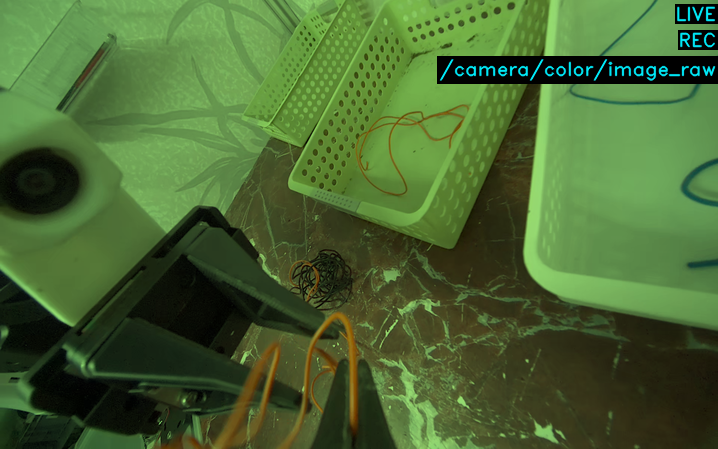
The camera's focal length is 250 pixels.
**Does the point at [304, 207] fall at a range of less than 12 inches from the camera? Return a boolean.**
false

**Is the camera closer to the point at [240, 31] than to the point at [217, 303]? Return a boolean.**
false

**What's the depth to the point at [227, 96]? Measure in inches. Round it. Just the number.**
26

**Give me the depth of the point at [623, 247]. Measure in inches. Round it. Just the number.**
7

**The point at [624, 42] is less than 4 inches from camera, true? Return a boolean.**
false

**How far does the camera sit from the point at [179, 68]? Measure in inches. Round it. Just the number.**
23

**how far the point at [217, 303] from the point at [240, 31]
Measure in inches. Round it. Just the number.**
28

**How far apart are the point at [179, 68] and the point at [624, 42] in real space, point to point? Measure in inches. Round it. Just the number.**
30

